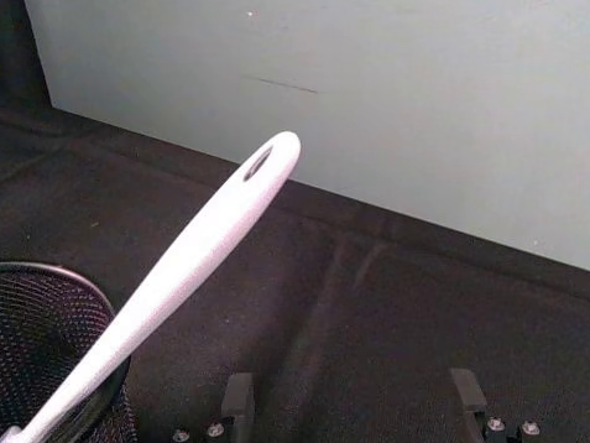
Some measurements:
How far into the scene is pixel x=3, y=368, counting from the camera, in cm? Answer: Depth: 19.9 cm.
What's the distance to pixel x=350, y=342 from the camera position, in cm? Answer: Its depth is about 28.8 cm.
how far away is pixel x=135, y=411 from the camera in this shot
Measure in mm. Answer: 254 mm from the camera.
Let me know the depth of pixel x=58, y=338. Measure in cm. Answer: That's 19.4 cm.
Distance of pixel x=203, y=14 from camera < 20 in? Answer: No
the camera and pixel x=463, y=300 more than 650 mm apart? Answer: No
